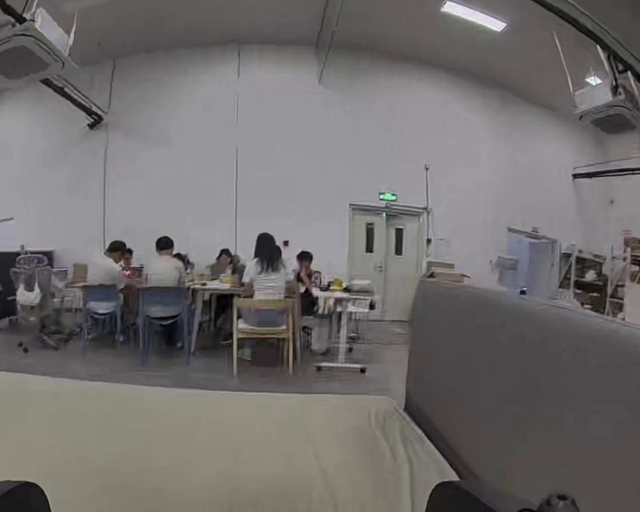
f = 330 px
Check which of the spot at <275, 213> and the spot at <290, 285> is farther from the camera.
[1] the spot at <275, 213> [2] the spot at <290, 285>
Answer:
[1] the spot at <275, 213>
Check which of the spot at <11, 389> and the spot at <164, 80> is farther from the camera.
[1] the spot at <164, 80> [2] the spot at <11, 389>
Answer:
[1] the spot at <164, 80>
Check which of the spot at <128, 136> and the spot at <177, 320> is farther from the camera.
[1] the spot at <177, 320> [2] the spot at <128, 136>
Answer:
[2] the spot at <128, 136>
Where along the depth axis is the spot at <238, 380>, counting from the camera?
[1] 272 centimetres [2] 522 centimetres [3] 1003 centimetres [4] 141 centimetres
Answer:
[1] 272 centimetres
